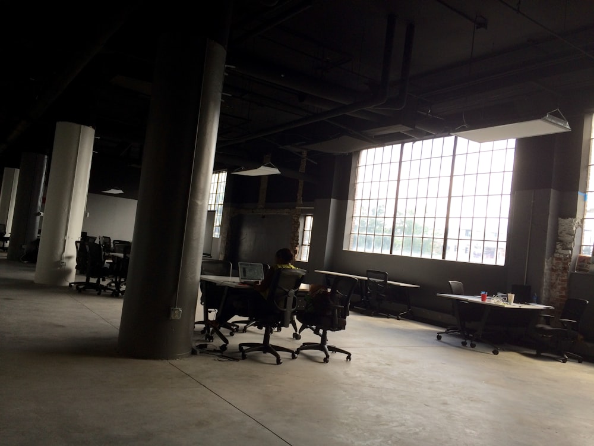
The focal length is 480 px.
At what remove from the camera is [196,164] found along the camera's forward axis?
4.92 meters

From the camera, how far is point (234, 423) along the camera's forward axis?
3211mm

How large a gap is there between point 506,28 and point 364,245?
6.91 meters

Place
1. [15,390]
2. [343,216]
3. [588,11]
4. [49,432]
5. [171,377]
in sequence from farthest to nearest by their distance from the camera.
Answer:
1. [343,216]
2. [588,11]
3. [171,377]
4. [15,390]
5. [49,432]

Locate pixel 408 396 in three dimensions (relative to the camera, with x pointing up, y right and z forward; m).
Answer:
(-1.59, 1.02, 4.38)

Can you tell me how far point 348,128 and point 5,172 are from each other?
16.9 metres

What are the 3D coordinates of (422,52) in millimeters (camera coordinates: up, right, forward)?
(2853, 2106, 7992)

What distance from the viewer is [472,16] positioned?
6723 mm

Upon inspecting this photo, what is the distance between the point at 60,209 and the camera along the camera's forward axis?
363 inches

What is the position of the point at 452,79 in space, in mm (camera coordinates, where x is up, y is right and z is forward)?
(2698, 2922, 8969)

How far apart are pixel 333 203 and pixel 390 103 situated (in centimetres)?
556

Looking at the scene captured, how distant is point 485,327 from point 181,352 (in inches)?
226

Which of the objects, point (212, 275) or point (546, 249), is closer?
point (212, 275)

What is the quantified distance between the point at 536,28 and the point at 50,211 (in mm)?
8904

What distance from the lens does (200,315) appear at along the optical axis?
7793 mm

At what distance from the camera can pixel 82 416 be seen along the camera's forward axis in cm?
304

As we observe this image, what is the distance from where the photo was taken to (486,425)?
3775mm

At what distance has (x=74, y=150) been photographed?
930 centimetres

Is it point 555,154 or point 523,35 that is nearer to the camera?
point 523,35

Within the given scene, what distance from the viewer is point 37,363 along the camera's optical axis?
412 cm

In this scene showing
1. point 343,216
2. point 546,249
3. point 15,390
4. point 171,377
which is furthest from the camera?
point 343,216

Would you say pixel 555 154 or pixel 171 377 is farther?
pixel 555 154

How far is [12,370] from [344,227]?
1020cm
